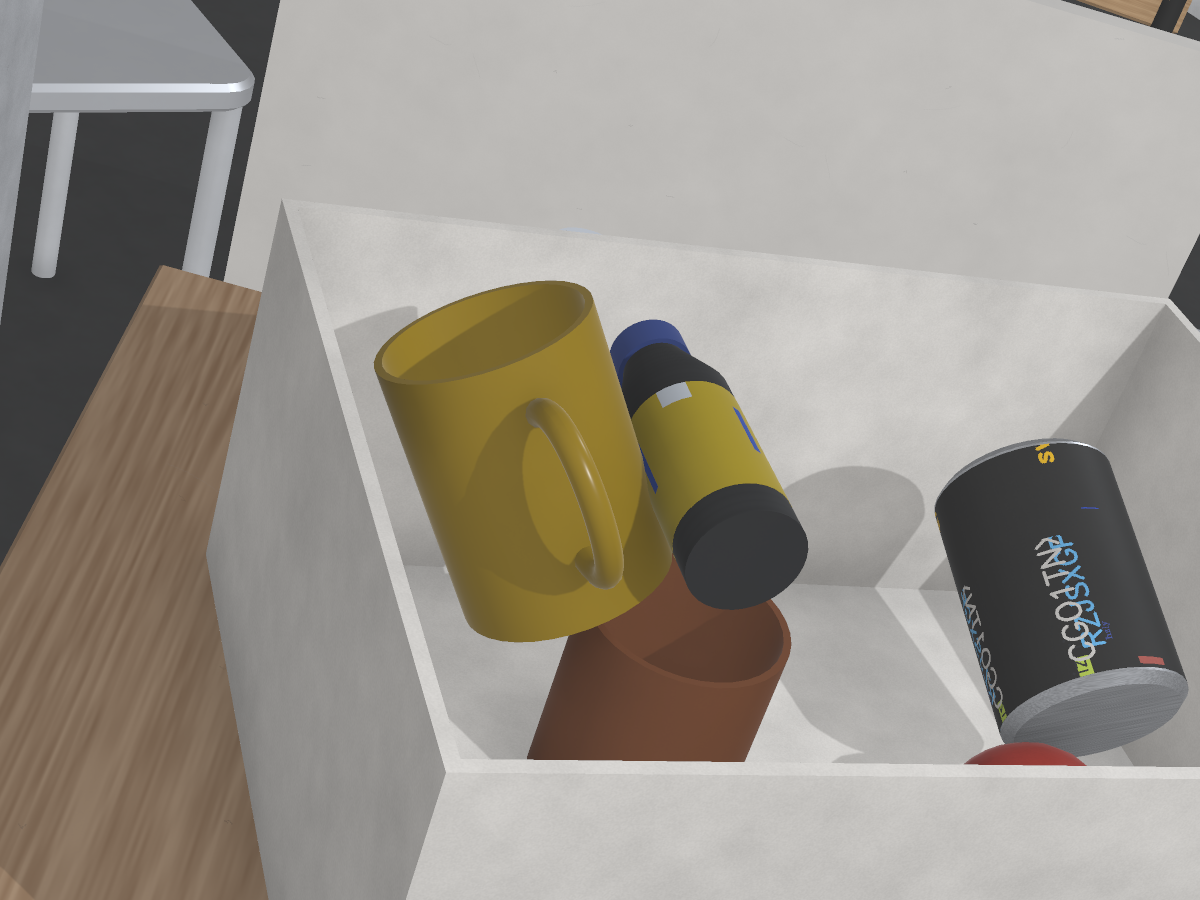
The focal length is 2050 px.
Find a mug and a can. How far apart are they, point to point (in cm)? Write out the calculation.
Mug: pixel (521, 458), depth ≈ 69.6 cm
Can: pixel (1059, 598), depth ≈ 78.3 cm
Difference across the image ≈ 20.9 cm
Depth difference = 78.3 − 69.6 = 8.7 cm
Distance = √(difference across the image² + depth difference²) = √(20.9² + 8.7²) = 22.6 cm
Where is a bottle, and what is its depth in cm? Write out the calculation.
Location: (706, 473)
Edge pixels: (648, 488), (754, 435)
Apparent size = √((754 − 648)² + (488 − 435)²) = 119 px
True size ≈ 4.3 cm
Distance = focal length × true size ÷ apparent size = 2050 × 4.3 ÷ 119 = 74.1 cm
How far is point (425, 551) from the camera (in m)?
0.878
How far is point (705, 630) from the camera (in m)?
0.802
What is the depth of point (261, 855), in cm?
72.3
